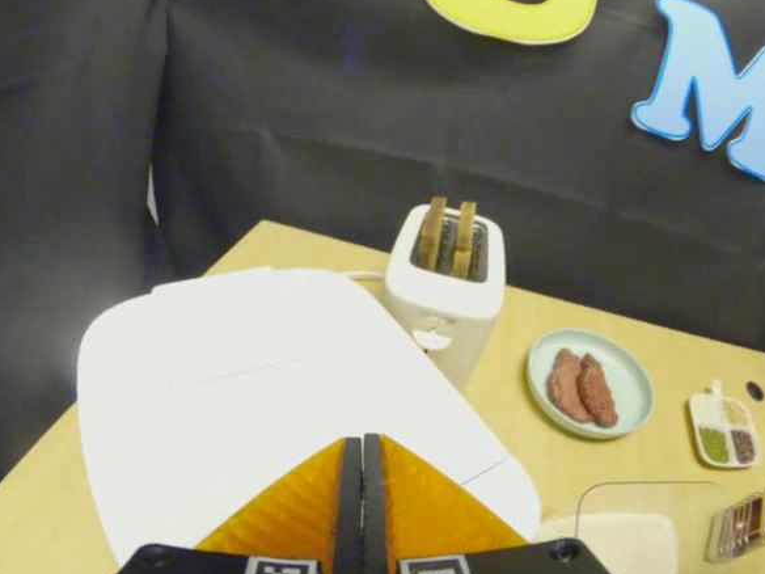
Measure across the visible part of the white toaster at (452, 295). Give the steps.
True size ≈ 13.6 cm
Edges: (386, 269), (498, 313)
Apparent size = √((498 - 386)² + (313 - 269)²) = 120 px
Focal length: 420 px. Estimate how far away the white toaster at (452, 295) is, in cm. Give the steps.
Distance = focal length · true size / apparent size = 420 · 13.6 / 120 = 47.6 cm
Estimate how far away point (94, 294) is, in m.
0.82
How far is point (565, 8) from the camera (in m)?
0.50
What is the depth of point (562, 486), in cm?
39.8
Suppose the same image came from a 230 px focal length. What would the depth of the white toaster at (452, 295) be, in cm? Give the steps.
Distance = focal length · true size / apparent size = 230 · 13.6 / 120 = 26.1 cm
